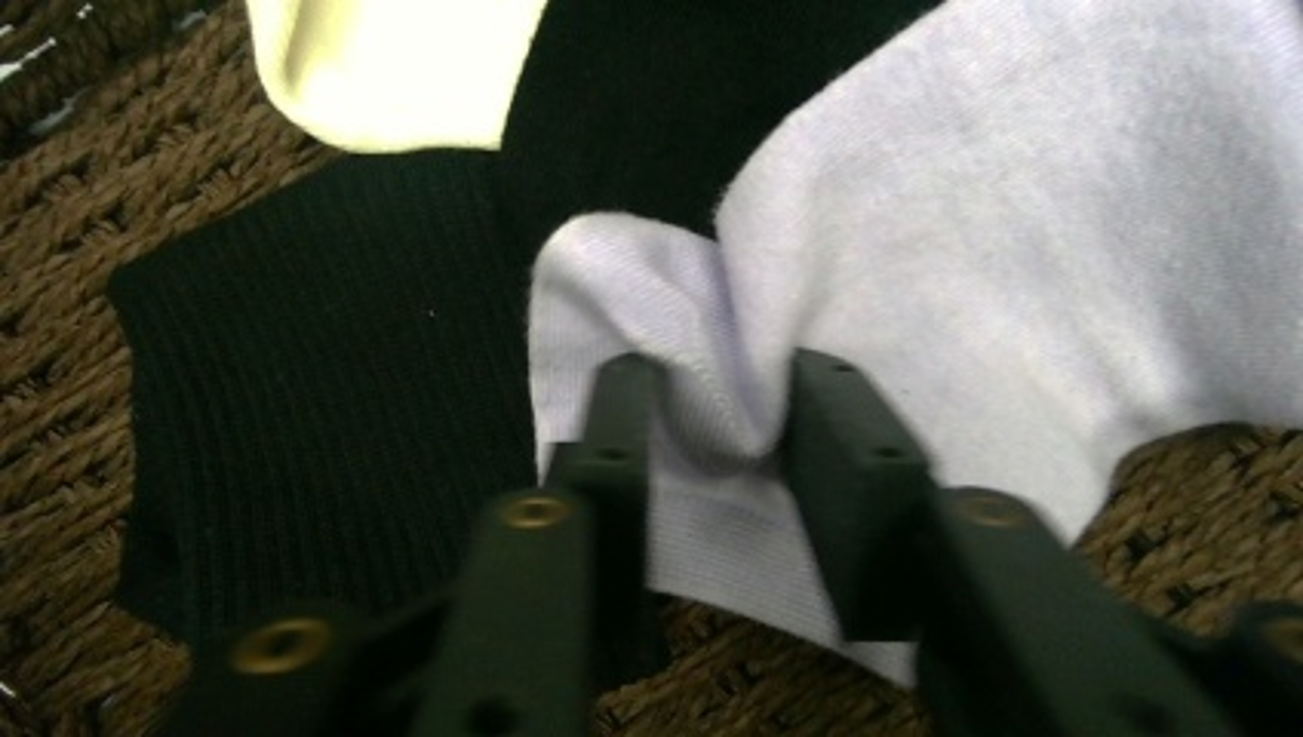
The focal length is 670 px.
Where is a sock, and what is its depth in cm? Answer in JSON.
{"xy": [1012, 222], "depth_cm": 8.7}
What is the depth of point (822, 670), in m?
0.118
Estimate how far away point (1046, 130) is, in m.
0.082
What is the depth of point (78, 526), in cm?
13.2
